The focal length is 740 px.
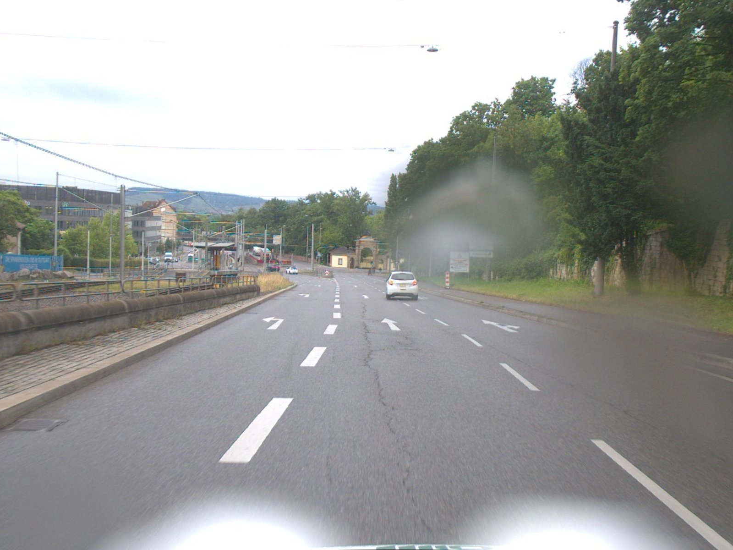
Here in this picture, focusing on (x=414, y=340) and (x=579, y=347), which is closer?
(x=579, y=347)

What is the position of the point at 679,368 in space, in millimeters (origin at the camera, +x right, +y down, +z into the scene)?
(5063, 1443, 11804)

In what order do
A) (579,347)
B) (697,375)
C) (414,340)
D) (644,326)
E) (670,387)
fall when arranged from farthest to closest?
(644,326)
(414,340)
(579,347)
(697,375)
(670,387)

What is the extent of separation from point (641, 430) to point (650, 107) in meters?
22.2

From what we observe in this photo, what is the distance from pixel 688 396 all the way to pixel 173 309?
1426 cm

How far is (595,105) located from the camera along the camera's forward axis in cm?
3037

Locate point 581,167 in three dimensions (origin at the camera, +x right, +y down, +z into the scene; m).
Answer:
(8.60, -4.12, 29.28)

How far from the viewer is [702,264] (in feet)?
92.5

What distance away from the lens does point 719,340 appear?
586 inches

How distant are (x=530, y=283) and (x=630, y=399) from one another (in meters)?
35.9

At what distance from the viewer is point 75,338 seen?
13091mm

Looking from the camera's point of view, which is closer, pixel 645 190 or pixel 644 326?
pixel 644 326

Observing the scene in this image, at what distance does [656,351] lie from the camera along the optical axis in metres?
14.2

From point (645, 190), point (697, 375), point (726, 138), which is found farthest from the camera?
point (726, 138)

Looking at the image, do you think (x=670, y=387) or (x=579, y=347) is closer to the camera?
(x=670, y=387)

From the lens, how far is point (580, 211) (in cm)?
3093

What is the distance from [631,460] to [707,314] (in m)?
16.8

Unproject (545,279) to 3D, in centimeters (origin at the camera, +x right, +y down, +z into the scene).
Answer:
(1076, 24, 4409)

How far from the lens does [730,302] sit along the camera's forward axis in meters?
23.2

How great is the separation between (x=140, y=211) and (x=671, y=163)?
3465cm

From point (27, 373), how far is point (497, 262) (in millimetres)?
56271

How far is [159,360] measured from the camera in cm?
1196

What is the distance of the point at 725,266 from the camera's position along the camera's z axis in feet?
86.7
